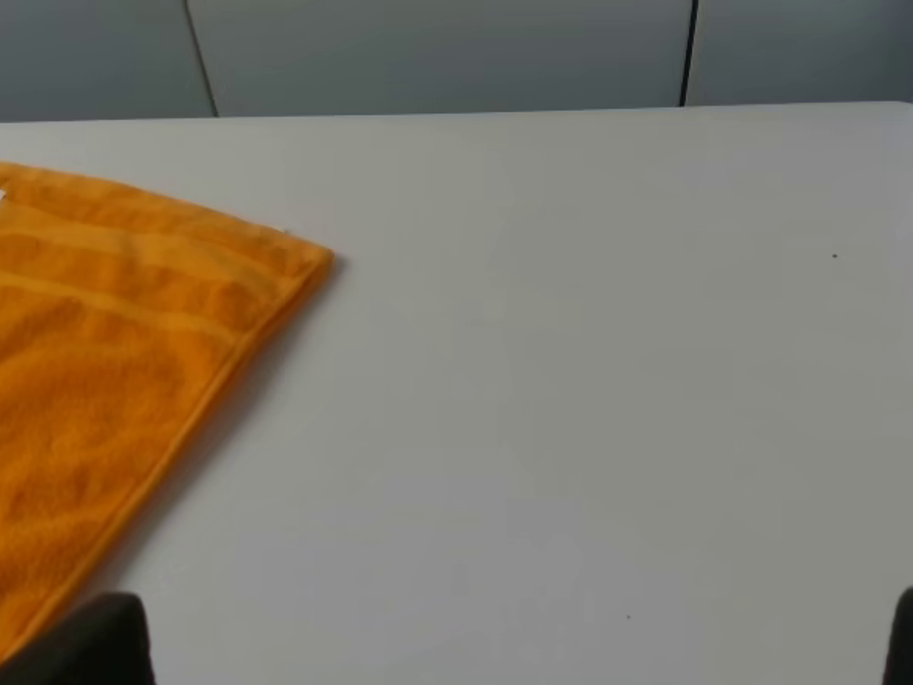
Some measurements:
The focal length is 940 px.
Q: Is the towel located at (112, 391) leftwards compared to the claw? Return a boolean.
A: True
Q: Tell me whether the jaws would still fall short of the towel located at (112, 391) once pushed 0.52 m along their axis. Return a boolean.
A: False
